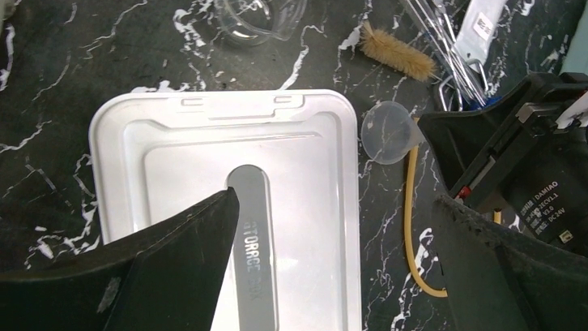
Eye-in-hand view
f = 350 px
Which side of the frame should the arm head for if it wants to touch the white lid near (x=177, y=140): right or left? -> left
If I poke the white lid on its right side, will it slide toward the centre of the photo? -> no
